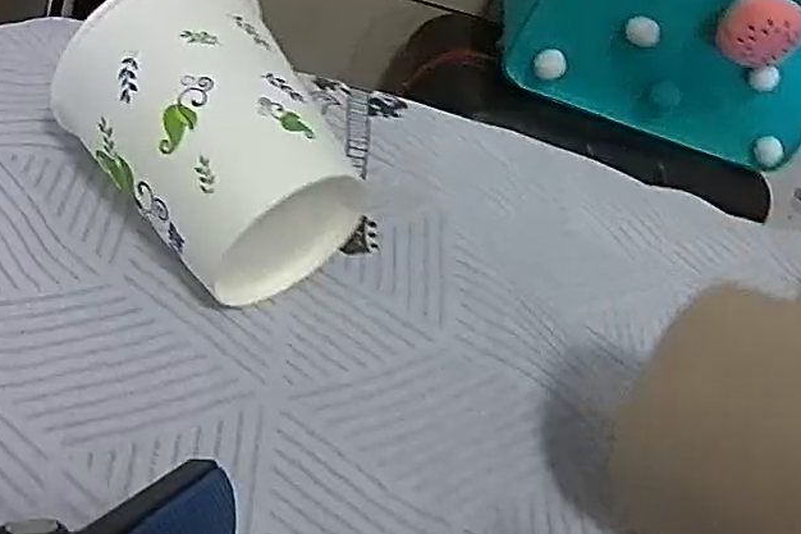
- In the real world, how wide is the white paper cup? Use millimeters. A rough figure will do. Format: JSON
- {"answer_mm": 57}
